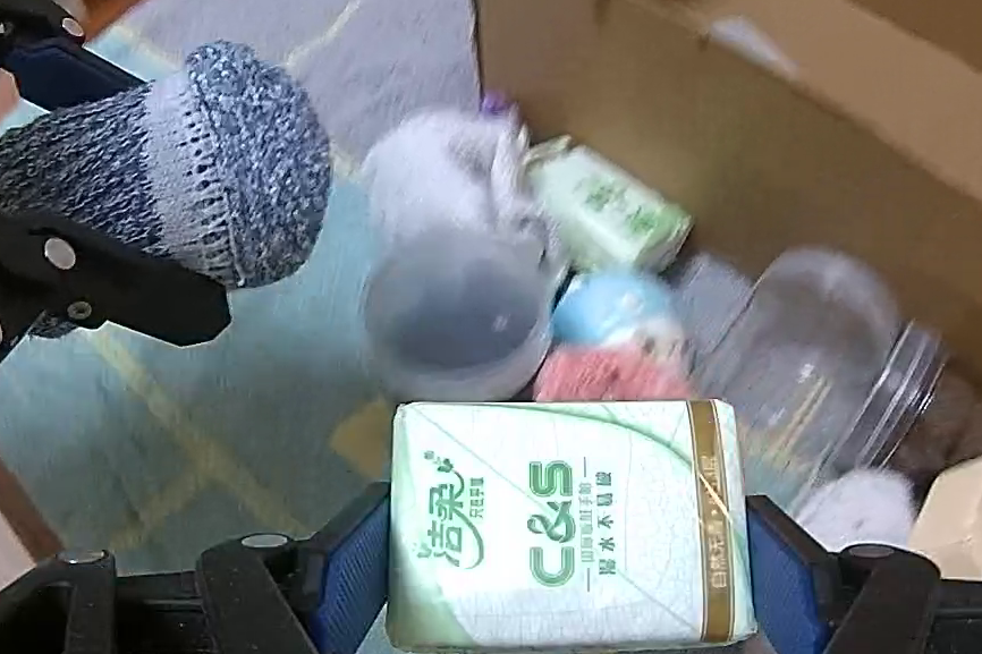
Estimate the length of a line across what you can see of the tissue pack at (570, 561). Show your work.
True span ≈ 3.9 cm
Edge pixels: (570, 406), (571, 650)
Span in pixels = √((571 - 570)² + (650 - 406)²) = 244 px
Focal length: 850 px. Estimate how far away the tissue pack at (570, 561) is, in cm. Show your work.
Distance from the camera = focal length · true span / span in pixels = 850 · 3.9 / 244 = 13.6 cm
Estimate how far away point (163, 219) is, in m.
0.143
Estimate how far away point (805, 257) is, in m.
0.274
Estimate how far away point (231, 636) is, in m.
0.073
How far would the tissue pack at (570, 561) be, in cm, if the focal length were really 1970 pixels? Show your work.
Distance from the camera = focal length · true span / span in pixels = 1970 · 3.9 / 244 = 31.5 cm
